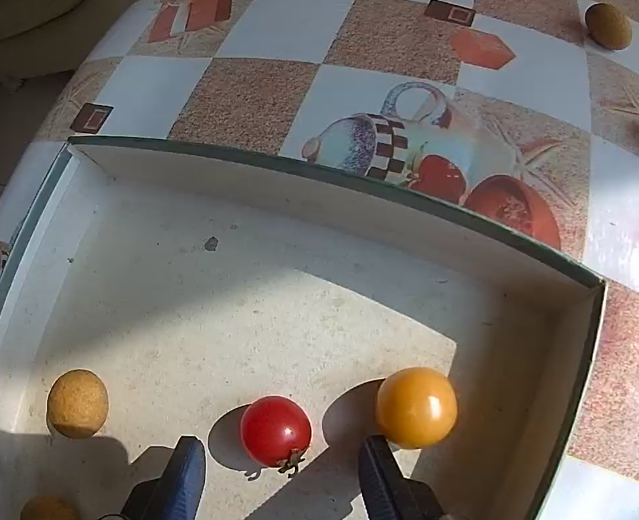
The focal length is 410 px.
Please tell me whether pixel (x=438, y=163) or pixel (x=8, y=118) is farther from the camera.
Answer: Pixel (x=8, y=118), I'd say.
If you measured from the camera, would pixel (x=148, y=69) or pixel (x=463, y=291) be closer?
Answer: Pixel (x=463, y=291), it seems.
Which object lies further away from the lens, pixel (x=537, y=357) or pixel (x=228, y=233)?
Answer: Pixel (x=228, y=233) is the farther one.
I'm checking: pixel (x=247, y=324) further than 400 mm from the camera?
Answer: No.
Based on this photo, what's the distance between pixel (x=8, y=118) and pixel (x=537, y=357), in mm? No need to be exact.
Answer: I'd say 1819 mm.
What distance is there between pixel (x=463, y=291) and pixel (x=438, y=163), in mm? No need to be exact.
Answer: 53 mm or so.
What's the 3D distance pixel (x=247, y=324) to pixel (x=148, y=69), in mm? No need to be exact.
Answer: Roughly 169 mm in a straight line.
